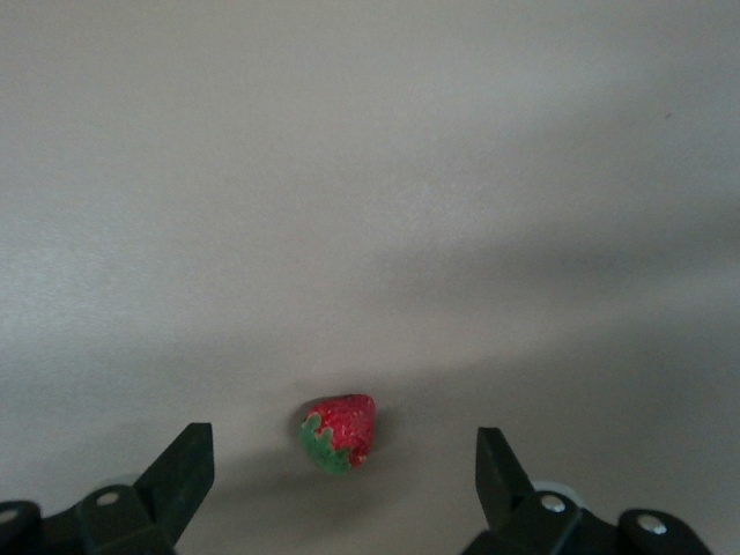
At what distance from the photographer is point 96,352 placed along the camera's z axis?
194 mm

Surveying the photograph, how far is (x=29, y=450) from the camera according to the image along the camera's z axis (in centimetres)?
19.0

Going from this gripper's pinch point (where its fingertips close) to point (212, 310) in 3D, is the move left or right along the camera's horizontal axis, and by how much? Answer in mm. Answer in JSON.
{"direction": "left", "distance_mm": 62}

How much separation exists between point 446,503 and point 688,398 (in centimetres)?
13.9

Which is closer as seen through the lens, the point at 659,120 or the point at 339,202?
the point at 339,202

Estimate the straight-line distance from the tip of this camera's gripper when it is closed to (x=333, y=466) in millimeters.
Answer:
27

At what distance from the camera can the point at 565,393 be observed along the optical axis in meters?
0.22

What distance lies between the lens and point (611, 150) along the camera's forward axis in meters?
0.23

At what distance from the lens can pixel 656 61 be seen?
0.759ft

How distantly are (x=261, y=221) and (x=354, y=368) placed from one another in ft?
0.26

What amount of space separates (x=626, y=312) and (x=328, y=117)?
17.7 cm

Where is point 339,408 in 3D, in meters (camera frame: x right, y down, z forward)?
(-0.015, 0.054, 0.191)

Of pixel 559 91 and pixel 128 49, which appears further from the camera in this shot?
pixel 559 91

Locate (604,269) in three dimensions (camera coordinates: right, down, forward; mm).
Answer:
(117, -6, 226)

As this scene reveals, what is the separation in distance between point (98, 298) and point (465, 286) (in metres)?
0.17

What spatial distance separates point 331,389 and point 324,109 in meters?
0.13

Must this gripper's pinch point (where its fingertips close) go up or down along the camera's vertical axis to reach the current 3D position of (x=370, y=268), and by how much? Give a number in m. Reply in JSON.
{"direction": "up", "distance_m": 0.069}

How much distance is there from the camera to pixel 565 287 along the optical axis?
0.22 metres

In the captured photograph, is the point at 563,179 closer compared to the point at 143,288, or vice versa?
the point at 143,288

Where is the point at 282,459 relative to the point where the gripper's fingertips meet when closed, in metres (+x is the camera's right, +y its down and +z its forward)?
(-0.031, 0.019, 0.040)

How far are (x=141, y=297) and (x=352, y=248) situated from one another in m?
0.10

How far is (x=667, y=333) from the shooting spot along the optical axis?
231 mm

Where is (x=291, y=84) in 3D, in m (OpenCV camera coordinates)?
(-0.038, -0.091, 0.206)

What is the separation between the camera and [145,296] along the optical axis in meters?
0.20

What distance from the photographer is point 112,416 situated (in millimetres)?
195
